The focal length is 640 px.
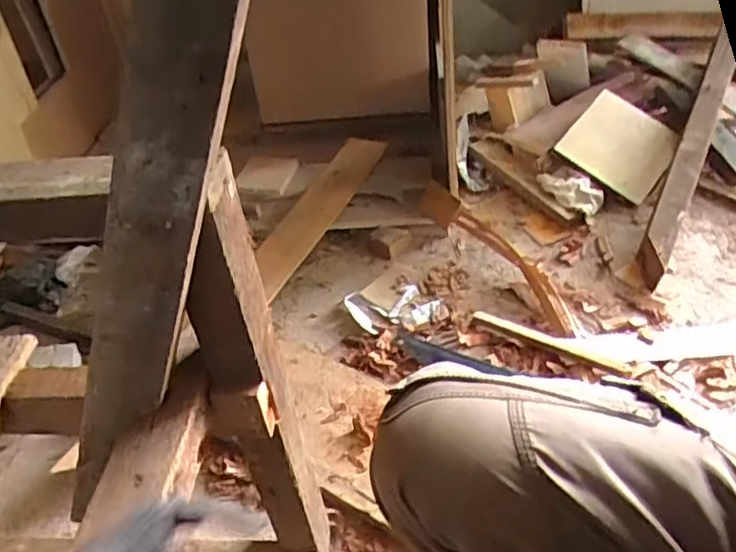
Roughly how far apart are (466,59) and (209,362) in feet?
4.376

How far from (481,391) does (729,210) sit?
1062 millimetres

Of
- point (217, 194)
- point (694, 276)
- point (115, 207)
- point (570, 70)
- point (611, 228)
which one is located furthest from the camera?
point (570, 70)

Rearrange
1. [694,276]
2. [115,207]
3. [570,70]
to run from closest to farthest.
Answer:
[115,207], [694,276], [570,70]

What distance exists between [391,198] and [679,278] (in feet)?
1.818

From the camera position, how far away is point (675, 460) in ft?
1.272

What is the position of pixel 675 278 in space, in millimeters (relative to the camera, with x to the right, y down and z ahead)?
(525, 4, 1100)

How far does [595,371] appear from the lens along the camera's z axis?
0.964m

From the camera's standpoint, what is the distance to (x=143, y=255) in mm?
416

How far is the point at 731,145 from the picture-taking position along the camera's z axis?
127.0cm

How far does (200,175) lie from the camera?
38.4 centimetres

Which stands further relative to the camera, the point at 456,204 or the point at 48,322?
the point at 456,204

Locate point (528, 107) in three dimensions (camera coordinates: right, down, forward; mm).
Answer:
(358, -374, 1432)

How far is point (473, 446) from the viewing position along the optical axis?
0.391 m

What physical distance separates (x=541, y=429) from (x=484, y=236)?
89.4cm

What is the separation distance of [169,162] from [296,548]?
0.535m

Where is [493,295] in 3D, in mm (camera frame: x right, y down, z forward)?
(221, 34, 1136)

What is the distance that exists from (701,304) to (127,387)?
0.936 meters

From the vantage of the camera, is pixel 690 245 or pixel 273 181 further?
pixel 273 181

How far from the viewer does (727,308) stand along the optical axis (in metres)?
1.057

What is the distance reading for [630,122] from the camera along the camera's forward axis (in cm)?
134.7

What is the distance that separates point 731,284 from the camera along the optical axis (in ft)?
3.600
